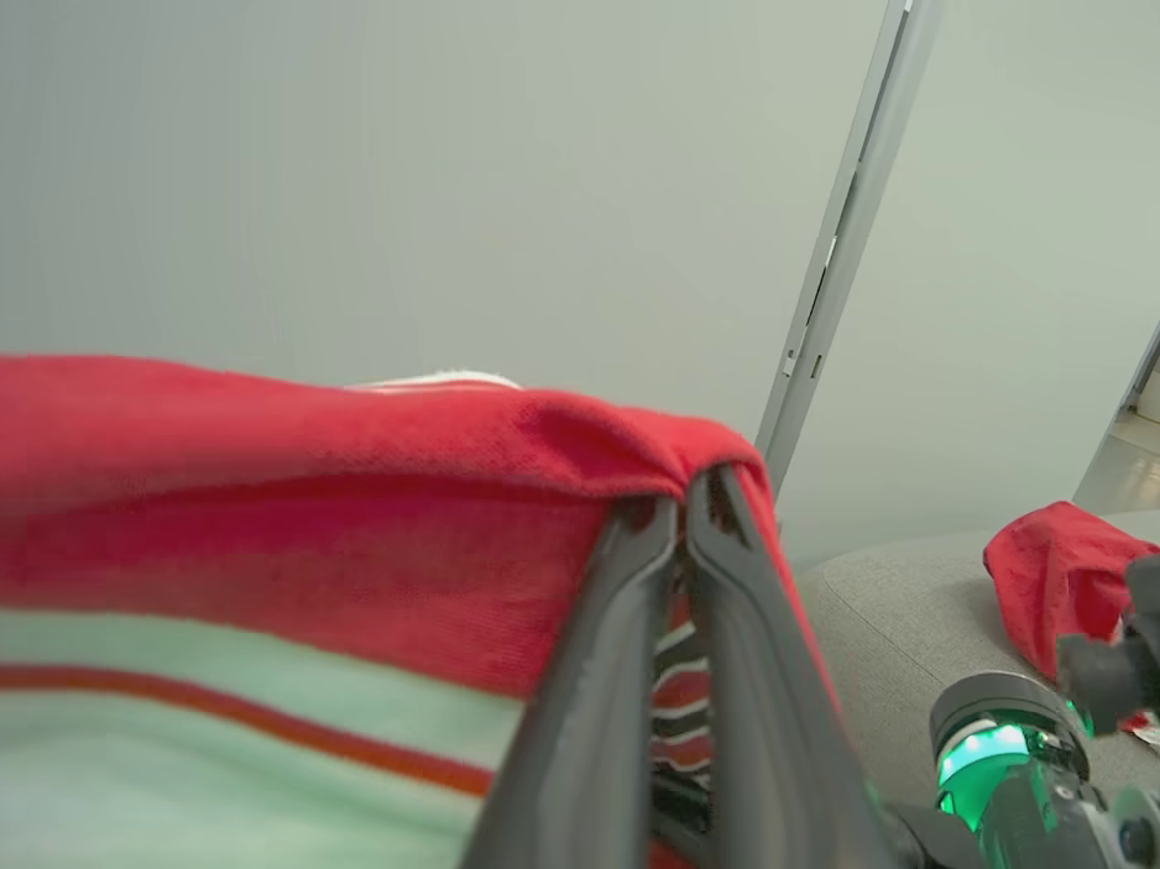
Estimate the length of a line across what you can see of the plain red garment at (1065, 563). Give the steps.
Actual span ≈ 12.9 cm
Endpoints: (1018, 647), (1093, 516)
Span in the image = sqrt((1093 - 1018)^2 + (647 - 516)^2) = 151 px
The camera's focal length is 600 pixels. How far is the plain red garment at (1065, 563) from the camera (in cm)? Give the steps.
Distance = focal length * actual span / span in the image = 600 * 12.9 / 151 = 51.3 cm
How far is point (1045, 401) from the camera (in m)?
1.16
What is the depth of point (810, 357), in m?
0.83
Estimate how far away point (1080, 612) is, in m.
0.48
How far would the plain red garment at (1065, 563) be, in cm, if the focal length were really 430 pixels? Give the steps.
Distance = focal length * actual span / span in the image = 430 * 12.9 / 151 = 36.7 cm
